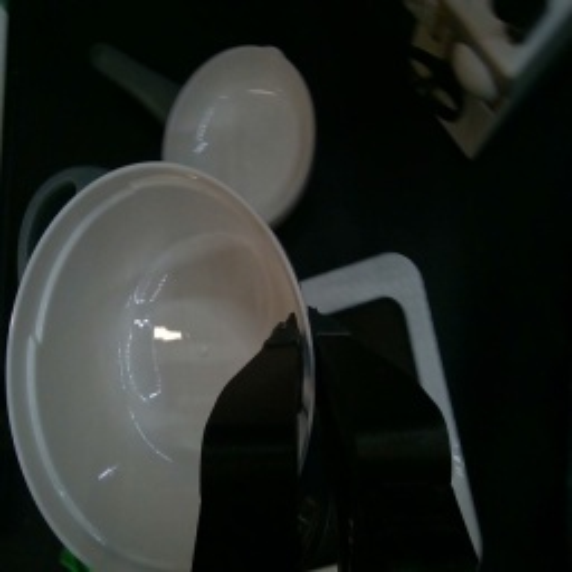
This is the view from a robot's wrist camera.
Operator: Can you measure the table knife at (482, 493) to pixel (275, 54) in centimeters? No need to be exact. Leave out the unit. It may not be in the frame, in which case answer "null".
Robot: null
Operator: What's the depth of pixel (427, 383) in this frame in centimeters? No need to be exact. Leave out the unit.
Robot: 24
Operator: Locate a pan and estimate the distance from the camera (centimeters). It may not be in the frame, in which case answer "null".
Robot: (246, 124), 29cm
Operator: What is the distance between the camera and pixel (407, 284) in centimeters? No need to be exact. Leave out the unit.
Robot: 25
